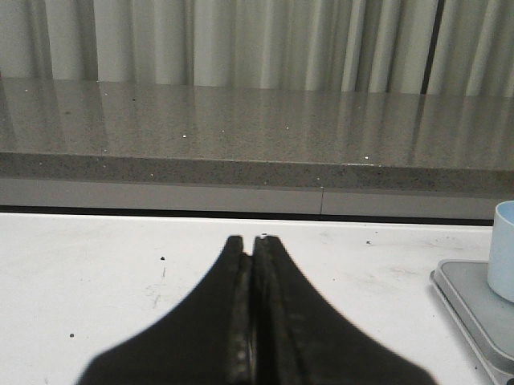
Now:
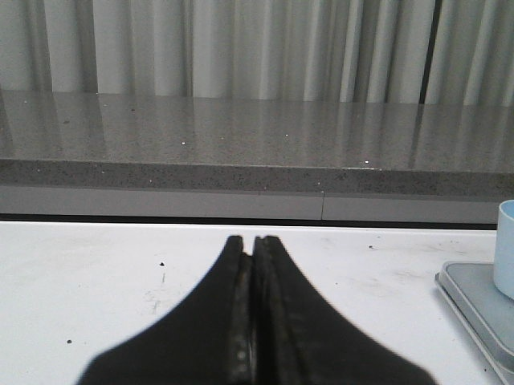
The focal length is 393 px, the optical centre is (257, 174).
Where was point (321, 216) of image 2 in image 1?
[320, 211]
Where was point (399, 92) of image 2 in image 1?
[401, 83]
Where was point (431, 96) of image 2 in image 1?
[433, 86]
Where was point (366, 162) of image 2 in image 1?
[366, 158]
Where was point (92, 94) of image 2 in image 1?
[93, 82]
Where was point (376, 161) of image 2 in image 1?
[376, 157]
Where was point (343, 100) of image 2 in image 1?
[344, 90]
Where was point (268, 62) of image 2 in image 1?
[270, 52]
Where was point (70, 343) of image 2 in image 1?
[72, 337]
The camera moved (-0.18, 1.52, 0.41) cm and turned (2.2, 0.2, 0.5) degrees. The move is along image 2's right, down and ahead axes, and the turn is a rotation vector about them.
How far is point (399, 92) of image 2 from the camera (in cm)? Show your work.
Same point in image 1: (401, 83)
Lens distortion: small
Corrected for the turn = (401, 83) rotated by (-2.2, -0.2, -0.5) degrees = (398, 98)
Shift in y = 98 − 92 = 6 px, too small to triangulate
Estimated depth ≈ 107.8 cm
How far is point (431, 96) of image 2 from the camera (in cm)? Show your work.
Same point in image 1: (433, 86)
Lens distortion: small
Corrected for the turn = (433, 86) rotated by (-2.2, -0.2, -0.5) degrees = (429, 100)
Shift in y = 100 − 96 = 4 px, too small to triangulate
Estimated depth ≈ 107.5 cm
